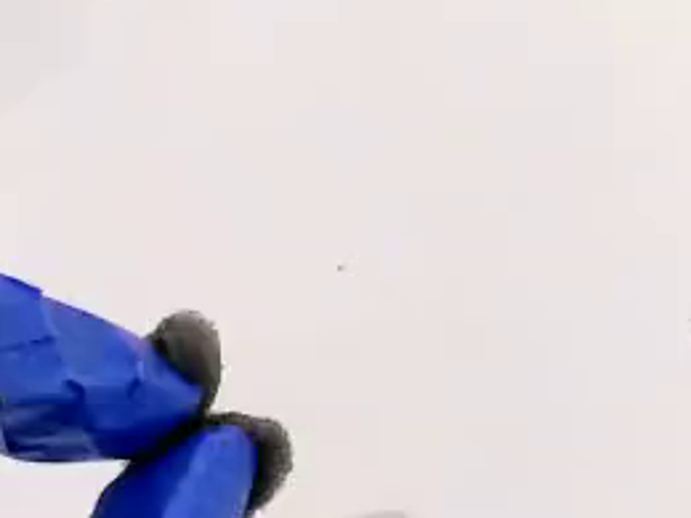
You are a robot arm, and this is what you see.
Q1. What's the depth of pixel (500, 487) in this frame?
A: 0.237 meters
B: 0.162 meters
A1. B

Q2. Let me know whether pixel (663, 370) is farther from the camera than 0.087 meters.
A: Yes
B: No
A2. A

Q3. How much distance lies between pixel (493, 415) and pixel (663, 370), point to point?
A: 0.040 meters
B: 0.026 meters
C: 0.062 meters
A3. B

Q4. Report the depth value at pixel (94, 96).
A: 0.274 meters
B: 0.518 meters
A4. A

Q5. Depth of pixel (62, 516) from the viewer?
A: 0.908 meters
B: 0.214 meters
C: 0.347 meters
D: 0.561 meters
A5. B

